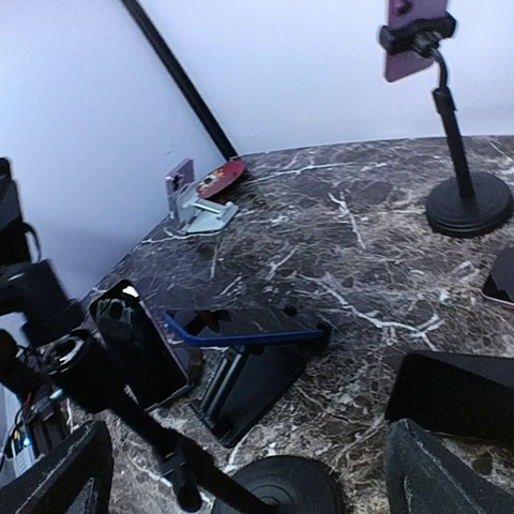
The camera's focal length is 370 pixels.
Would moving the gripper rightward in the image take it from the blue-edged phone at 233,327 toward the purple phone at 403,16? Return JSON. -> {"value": "yes"}
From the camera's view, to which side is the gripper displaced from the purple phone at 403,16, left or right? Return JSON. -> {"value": "left"}
